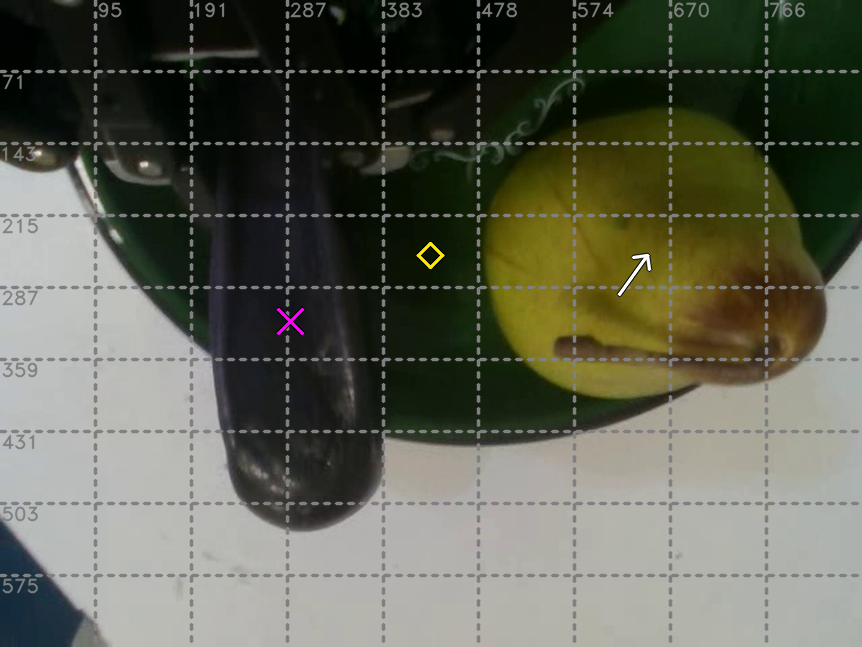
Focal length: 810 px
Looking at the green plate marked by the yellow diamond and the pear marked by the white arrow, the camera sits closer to the pear.
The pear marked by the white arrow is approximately 77 mm in width.
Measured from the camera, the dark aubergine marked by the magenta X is 165 mm away.
